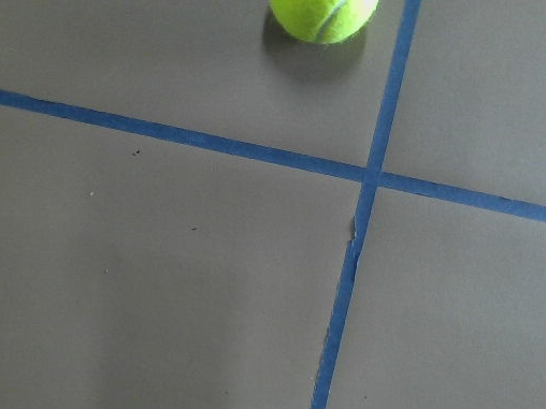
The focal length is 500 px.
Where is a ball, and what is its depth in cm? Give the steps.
Position in the image: (324, 22)
Endpoints: (278, 22), (365, 22)
Apparent span = 365 - 278 = 87 px
True span ~ 5.2 cm
Depth = focal length * true span / apparent span = 500 * 5.2 / 87 = 29.9 cm
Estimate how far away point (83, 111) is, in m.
0.340
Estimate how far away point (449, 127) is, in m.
0.329
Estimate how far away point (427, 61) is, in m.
0.328
